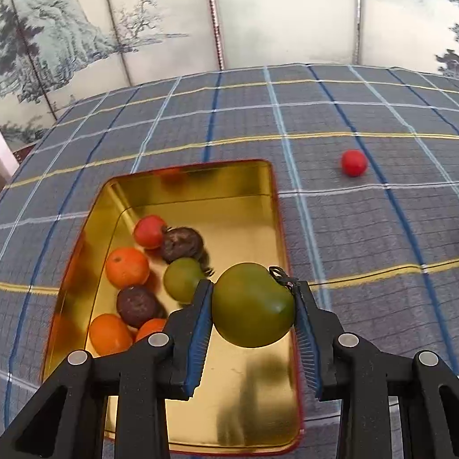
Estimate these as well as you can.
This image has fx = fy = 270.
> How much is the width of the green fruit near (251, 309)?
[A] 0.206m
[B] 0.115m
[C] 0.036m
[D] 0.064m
C
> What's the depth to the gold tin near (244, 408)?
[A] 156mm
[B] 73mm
A
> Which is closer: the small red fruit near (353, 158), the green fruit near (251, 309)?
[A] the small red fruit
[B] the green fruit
B
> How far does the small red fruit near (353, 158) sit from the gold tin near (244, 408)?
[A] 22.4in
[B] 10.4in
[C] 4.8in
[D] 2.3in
B
